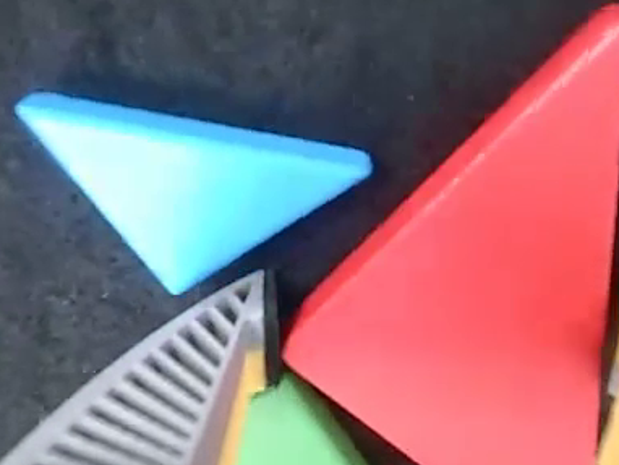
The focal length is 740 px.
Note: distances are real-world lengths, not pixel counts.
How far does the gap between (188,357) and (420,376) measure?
35 millimetres

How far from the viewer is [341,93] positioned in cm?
9.8

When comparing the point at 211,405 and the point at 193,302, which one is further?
the point at 193,302

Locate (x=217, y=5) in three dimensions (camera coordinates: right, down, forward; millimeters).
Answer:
(-12, -29, 93)

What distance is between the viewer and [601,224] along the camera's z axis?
0.101 m

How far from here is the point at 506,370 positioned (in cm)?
11.3

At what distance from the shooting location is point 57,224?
4.21 inches

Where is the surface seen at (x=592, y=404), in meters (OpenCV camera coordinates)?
(0.043, 0.026, 0.113)

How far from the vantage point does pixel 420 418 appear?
115 mm

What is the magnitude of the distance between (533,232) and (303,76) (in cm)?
3.8

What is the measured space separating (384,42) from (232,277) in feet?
0.140

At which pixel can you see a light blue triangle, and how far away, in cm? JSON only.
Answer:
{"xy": [193, 185], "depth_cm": 9.7}

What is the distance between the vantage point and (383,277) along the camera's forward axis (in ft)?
0.348

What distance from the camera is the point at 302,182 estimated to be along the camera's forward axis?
9.7cm

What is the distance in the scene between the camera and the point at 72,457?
0.286 feet

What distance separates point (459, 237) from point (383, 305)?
0.59 inches

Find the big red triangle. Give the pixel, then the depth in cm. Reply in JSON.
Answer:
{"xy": [490, 271], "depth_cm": 10.5}

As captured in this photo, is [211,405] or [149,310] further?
[149,310]
